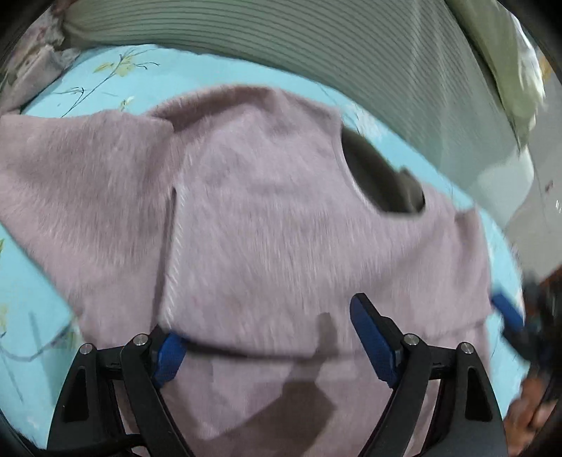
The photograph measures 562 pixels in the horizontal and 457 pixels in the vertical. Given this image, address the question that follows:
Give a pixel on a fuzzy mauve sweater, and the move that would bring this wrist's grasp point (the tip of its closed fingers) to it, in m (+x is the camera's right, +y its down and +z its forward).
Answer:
(267, 211), offset (-0.006, -0.049, -0.004)

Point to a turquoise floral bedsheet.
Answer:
(105, 81)

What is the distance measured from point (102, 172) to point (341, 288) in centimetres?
16.1

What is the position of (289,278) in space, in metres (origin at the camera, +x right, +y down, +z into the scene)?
(0.007, 0.023, 0.119)

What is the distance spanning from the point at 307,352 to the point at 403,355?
6.2 cm

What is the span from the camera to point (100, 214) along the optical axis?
91 millimetres

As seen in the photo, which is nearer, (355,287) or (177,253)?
(177,253)

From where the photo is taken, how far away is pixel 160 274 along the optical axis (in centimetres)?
10.3

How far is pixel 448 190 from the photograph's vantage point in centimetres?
34.7

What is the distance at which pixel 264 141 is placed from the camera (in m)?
0.15

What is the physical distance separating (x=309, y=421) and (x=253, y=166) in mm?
172

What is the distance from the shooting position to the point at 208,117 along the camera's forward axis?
13.7cm

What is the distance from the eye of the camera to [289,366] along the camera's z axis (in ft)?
0.36

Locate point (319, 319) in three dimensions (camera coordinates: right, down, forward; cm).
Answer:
(2.5, 4.9, 12.0)

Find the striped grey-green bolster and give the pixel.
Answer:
[316, 42]

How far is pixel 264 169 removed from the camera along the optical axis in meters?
0.14

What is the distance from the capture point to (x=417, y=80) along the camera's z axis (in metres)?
0.22

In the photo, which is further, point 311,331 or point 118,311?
point 311,331

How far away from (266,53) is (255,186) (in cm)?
27.4
